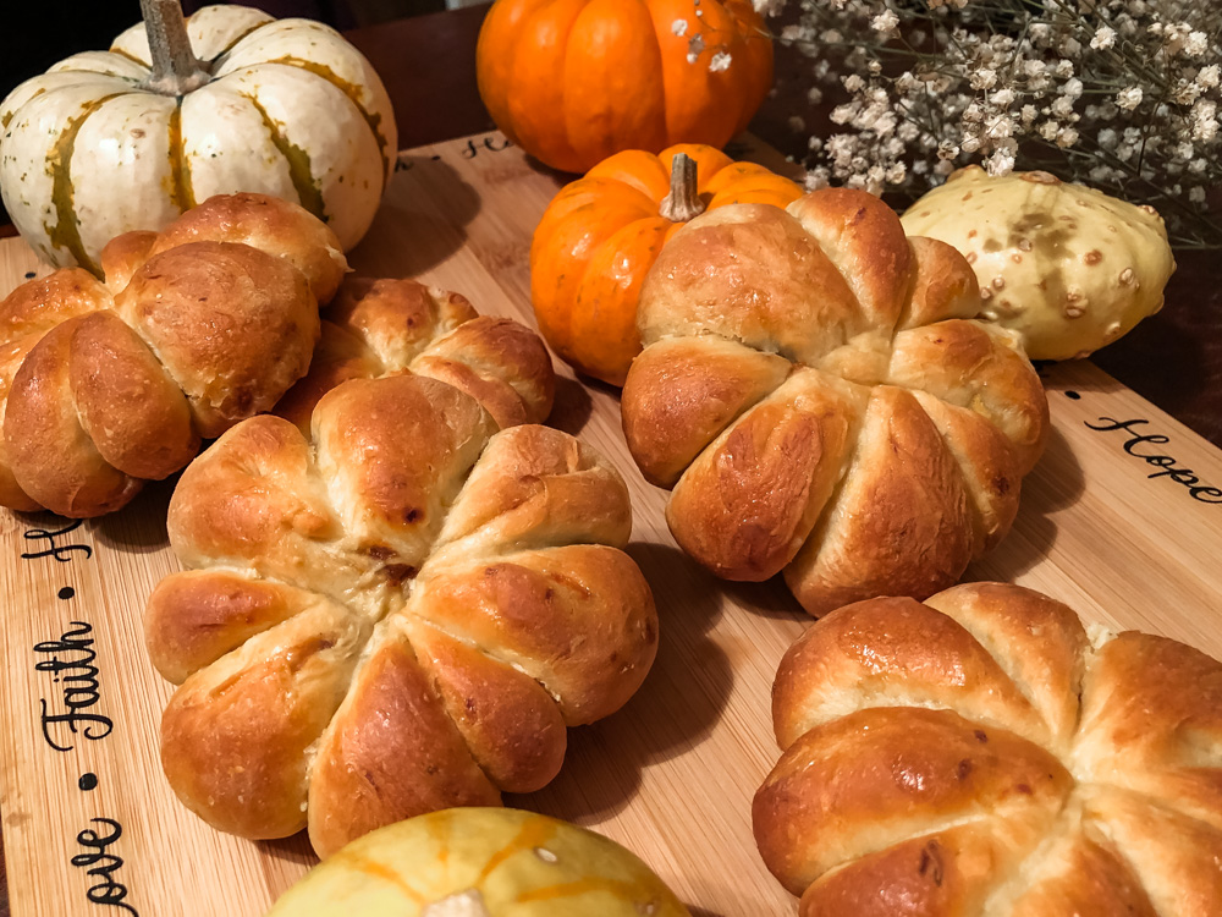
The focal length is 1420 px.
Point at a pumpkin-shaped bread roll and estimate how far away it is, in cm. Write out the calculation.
Location: (392, 609)
Edge pixels: (161, 748), (616, 473)
Span in the image = sqrt((616 - 161)^2 + (748 - 473)^2) = 532 px
Actual span ≈ 10.0 cm
Distance from the camera = focal length * actual span / span in the image = 1420 * 10.0 / 532 = 26.7 cm
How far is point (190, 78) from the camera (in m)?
0.37
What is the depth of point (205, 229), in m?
0.32
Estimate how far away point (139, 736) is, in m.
0.29
